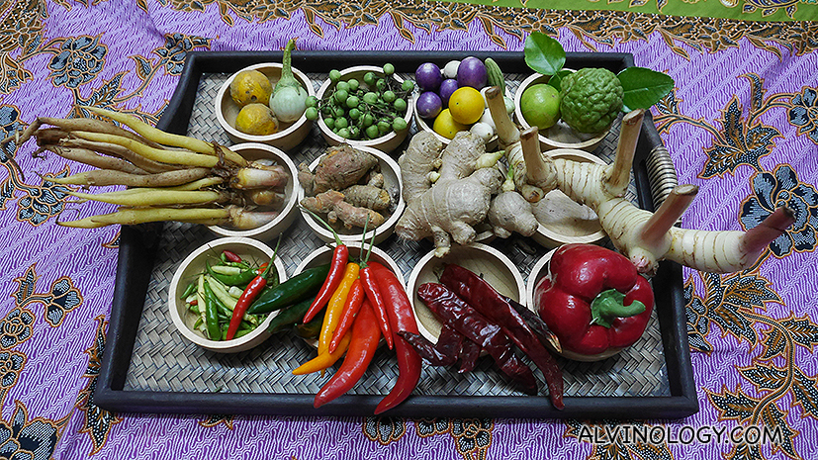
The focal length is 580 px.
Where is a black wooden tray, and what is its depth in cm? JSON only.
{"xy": [366, 398], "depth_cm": 42.1}
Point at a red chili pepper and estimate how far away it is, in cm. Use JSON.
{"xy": [401, 344], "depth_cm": 41.4}
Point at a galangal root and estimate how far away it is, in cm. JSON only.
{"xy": [622, 213], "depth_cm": 42.8}
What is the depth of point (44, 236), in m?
0.519
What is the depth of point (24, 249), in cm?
51.3
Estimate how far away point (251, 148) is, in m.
0.505
